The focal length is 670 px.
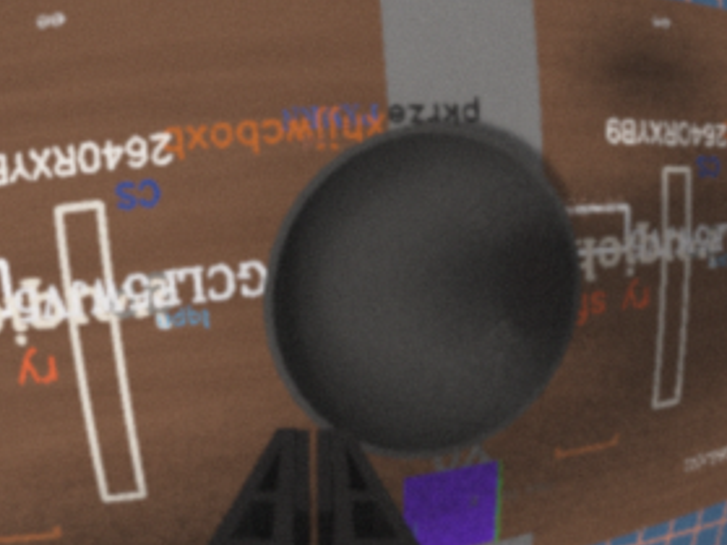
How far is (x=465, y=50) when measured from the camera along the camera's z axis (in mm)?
243

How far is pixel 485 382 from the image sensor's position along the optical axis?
25.2 cm

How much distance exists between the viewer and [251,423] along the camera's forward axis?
243 mm

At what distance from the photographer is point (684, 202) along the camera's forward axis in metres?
0.282

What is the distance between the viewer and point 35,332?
21.6cm

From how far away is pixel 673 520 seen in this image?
1.033 feet

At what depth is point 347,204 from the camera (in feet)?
0.759
